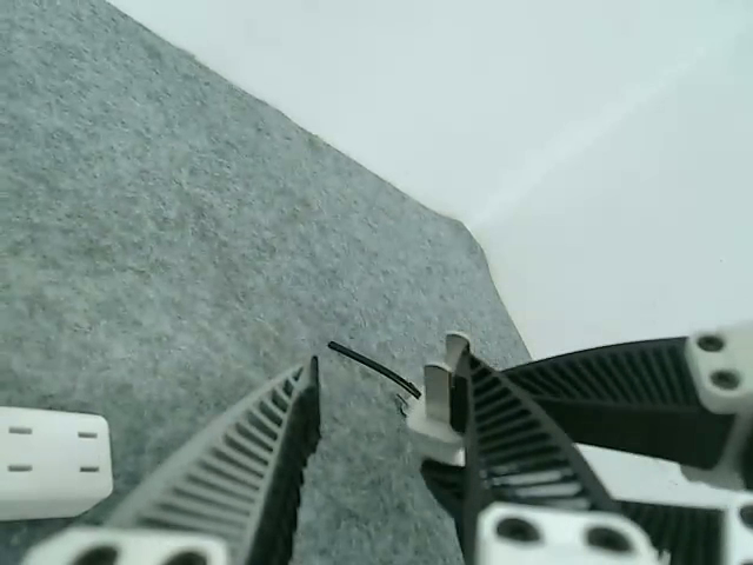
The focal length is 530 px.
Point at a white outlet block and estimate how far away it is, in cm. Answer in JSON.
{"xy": [55, 465], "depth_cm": 17.0}
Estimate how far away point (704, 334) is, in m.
0.13
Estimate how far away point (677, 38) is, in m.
0.66
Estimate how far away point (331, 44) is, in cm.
49.5
